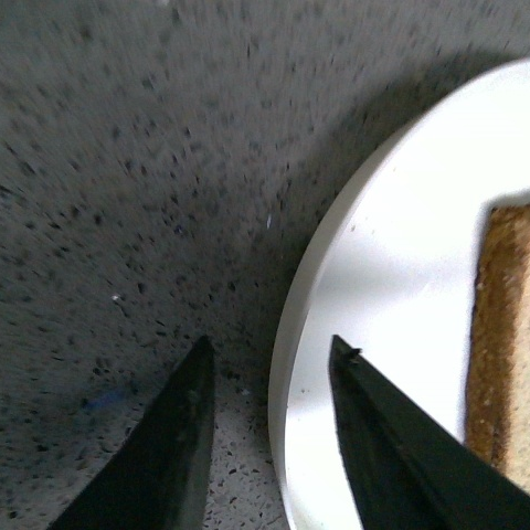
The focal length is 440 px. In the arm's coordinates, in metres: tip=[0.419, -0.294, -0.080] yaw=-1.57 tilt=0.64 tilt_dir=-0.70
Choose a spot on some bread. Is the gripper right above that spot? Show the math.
Bread: at (521, 385)
Where the gripper would land: (232, 337)
Offset right in the picture ≈ 0.105 m
Offset up in the picture ≈ -0.020 m
Picture right, in the arm's axes = (cos(yaw), sin(yaw)) = (cos(-1.57), sin(-1.57)) = (0.001, -1.000)
Picture up, in the arm's axes = (-sin(yaw), cos(yaw)) = (1.000, 0.001)
Move = offset right * picture right + offset up * picture up = 0.105 * (0.001, -1.000) + (-0.020) * (1.000, 0.001) = (-0.020, -0.105) m
Goal = tip + move = (0.419, -0.294) + (-0.020, -0.105) = (0.399, -0.399) m
Length of the move = sqrt((-0.020)^2 + (-0.105)^2) = 0.107 m
Lined up (within 0.02 m)? 0.107 >= 0.02, so no
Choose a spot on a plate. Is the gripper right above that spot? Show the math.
Plate: at (383, 281)
Where the gripper would land: (232, 337)
Offset right in the picture ≈ 0.049 m
Offset up in the picture ≈ 0.015 m
Picture right, in the arm's axes = (cos(yaw), sin(yaw)) = (cos(-1.57), sin(-1.57)) = (0.001, -1.000)
Picture up, in the arm's axes = (-sin(yaw), cos(yaw)) = (1.000, 0.001)
Move = offset right * picture right + offset up * picture up = 0.049 * (0.001, -1.000) + 0.015 * (1.000, 0.001) = (0.015, -0.049) m
Goal = tip + move = (0.419, -0.294) + (0.015, -0.049) = (0.434, -0.343) m
Length of the move = sqrt(0.015^2 + (-0.049)^2) = 0.051 m
Lined up (within 0.02 m)? 0.051 >= 0.02, so no
